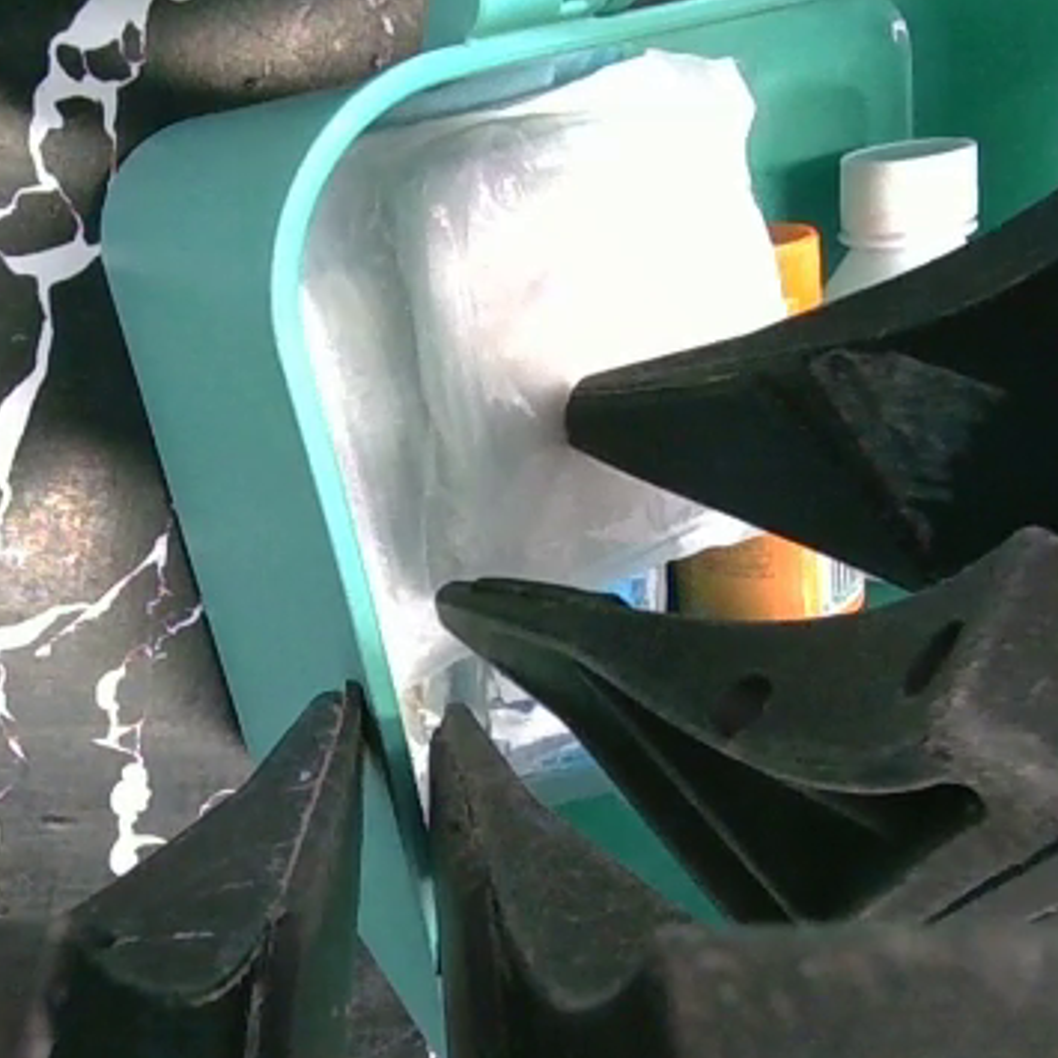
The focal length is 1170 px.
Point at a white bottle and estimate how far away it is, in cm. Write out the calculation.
Location: (910, 195)
Edges: (843, 221), (977, 213)
Size in the image = √((977 - 843)² + (221 - 213)²) = 134 px
Actual size ≈ 2.9 cm
Depth = focal length × actual size / size in the image = 1170 × 2.9 / 134 = 25.3 cm
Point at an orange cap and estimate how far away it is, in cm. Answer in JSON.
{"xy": [797, 239], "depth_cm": 24.5}
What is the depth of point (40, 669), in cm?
24.3
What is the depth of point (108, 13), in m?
0.210
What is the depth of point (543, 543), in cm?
20.8
